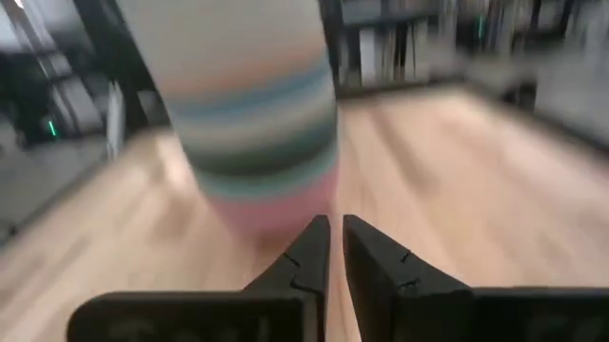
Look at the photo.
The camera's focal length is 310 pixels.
- depth at point (390, 185): 15 inches
- depth at point (525, 186): 13 inches
- depth at point (388, 212): 13 inches
- depth at point (389, 208): 13 inches
- depth at point (368, 107): 25 inches
- depth at point (542, 167): 14 inches
- dist point (542, 167) to point (525, 186): 2 inches
